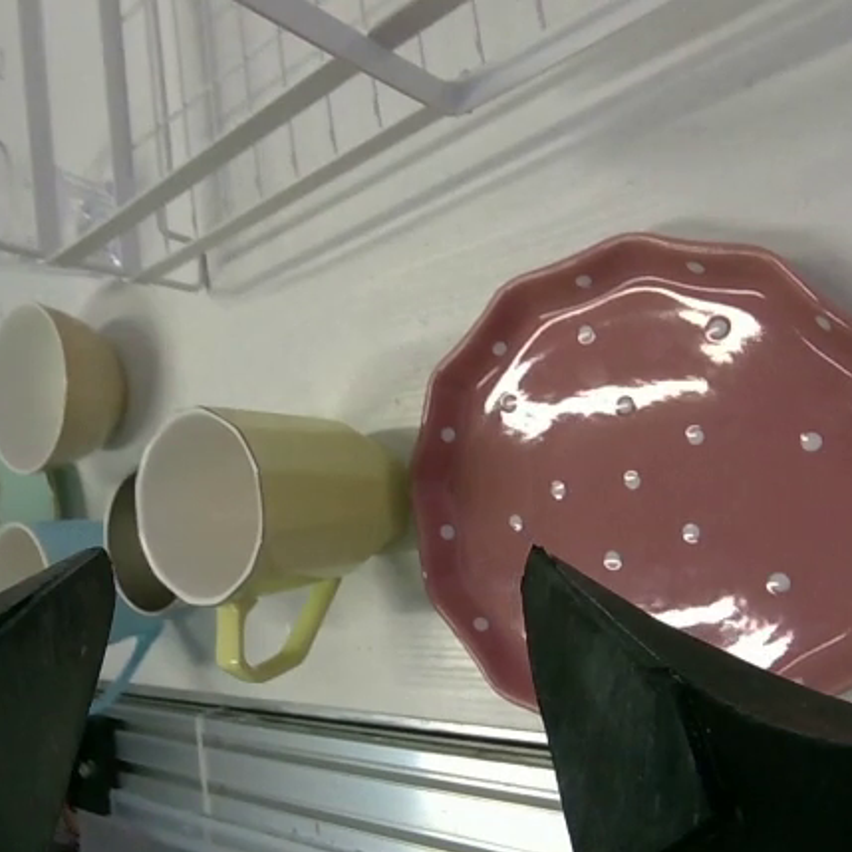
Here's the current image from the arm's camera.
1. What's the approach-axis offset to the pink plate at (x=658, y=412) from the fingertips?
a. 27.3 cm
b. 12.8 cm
b. 12.8 cm
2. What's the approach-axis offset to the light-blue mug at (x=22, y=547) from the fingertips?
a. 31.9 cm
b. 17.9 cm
b. 17.9 cm
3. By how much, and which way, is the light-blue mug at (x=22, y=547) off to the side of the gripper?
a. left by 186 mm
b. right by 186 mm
a. left by 186 mm
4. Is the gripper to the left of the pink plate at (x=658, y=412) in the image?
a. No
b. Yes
b. Yes
